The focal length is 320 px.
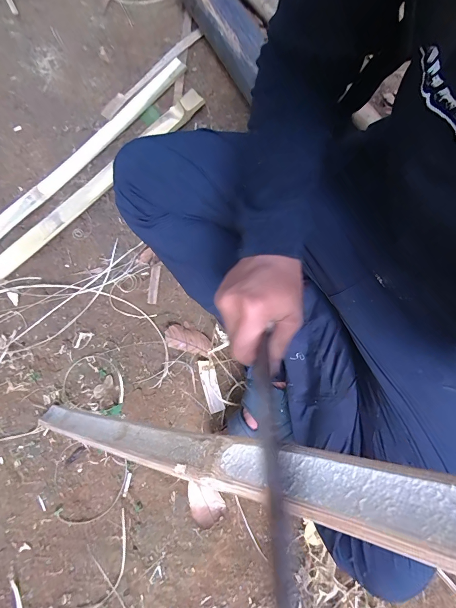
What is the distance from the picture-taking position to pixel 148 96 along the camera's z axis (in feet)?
2.33

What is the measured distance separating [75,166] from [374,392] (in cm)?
70.8

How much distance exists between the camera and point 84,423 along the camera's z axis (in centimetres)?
46.9

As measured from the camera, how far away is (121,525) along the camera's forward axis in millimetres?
590

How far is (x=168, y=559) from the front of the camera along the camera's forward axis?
0.58 m

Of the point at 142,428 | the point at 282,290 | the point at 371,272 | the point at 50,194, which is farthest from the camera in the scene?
the point at 50,194

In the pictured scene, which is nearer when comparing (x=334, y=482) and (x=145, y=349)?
(x=334, y=482)

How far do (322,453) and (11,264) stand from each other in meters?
0.67

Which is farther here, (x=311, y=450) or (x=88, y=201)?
(x=88, y=201)

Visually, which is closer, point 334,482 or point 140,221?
point 334,482

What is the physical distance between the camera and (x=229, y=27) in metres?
0.65

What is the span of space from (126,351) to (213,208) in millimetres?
338

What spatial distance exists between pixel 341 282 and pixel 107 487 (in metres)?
0.55

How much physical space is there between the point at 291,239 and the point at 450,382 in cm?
27.5

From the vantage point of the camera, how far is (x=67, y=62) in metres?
0.77

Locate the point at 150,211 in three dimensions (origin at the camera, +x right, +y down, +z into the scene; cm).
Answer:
(-10.9, -13.0, 45.9)

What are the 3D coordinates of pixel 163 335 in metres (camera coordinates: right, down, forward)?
(-0.128, 0.063, 0.638)

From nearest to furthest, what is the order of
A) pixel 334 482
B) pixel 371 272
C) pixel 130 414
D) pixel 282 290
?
1. pixel 334 482
2. pixel 282 290
3. pixel 371 272
4. pixel 130 414

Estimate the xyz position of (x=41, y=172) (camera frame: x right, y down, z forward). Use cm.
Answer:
(-40.7, -28.6, 70.7)

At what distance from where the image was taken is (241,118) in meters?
0.71

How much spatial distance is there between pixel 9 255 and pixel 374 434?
2.280 feet

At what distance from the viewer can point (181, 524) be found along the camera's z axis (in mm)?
592

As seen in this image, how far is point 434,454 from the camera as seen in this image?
375 millimetres
